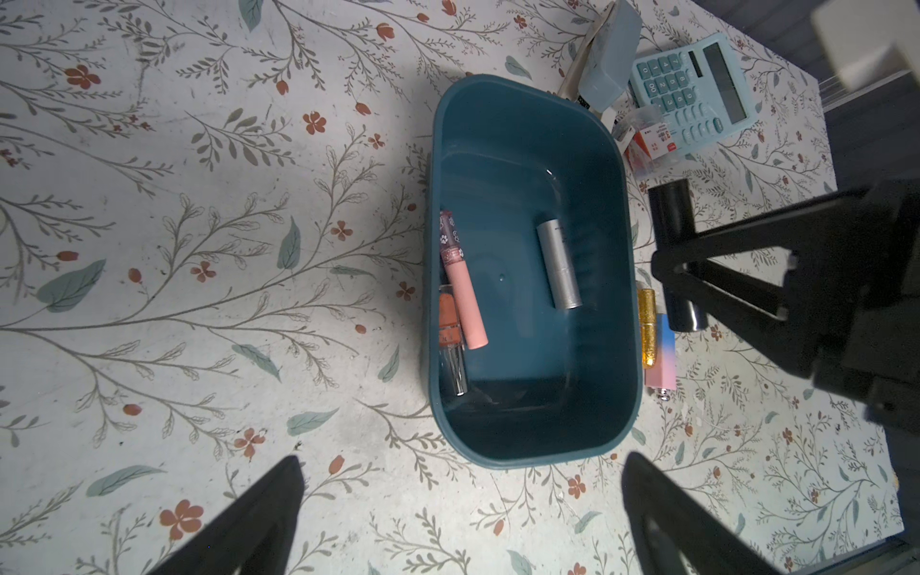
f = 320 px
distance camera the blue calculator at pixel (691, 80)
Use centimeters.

39.7 cm

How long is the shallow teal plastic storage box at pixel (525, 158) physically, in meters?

0.243 m

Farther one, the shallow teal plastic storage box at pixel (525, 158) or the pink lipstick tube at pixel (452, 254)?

the shallow teal plastic storage box

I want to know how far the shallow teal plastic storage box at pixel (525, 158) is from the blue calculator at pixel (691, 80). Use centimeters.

27.7 cm

